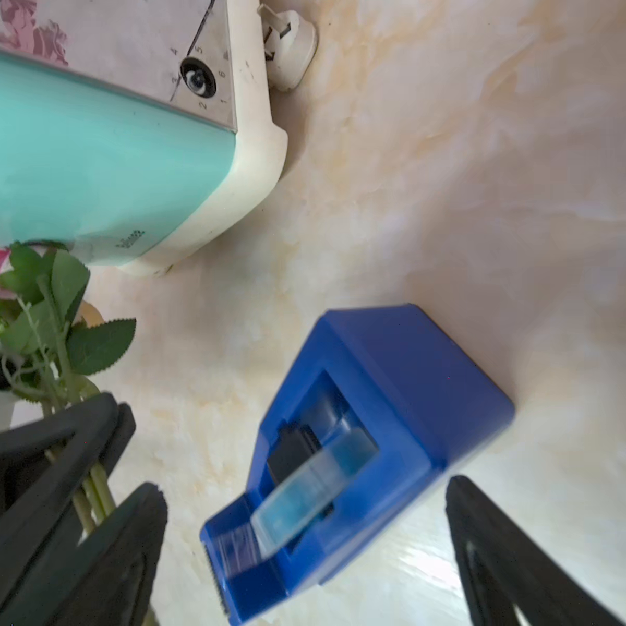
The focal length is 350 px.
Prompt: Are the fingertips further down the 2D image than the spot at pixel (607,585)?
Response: no

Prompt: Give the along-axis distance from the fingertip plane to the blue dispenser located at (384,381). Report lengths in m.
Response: 0.026 meters

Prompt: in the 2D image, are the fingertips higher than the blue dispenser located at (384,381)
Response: no

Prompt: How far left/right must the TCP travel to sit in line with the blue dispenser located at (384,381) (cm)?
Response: 2.5 centimeters right

